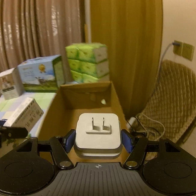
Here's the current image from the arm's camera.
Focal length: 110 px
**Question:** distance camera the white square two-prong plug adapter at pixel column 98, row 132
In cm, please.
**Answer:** The white square two-prong plug adapter at pixel column 98, row 132 sits about 11.6 cm away.

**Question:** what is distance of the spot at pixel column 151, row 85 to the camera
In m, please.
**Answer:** That's 0.846 m.

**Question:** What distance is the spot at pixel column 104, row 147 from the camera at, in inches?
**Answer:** Maybe 4.1 in.

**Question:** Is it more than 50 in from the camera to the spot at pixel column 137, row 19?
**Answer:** no

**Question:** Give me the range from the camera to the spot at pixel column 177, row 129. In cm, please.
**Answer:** Approximately 48.6 cm.

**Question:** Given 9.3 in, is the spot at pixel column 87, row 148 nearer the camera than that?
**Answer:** yes

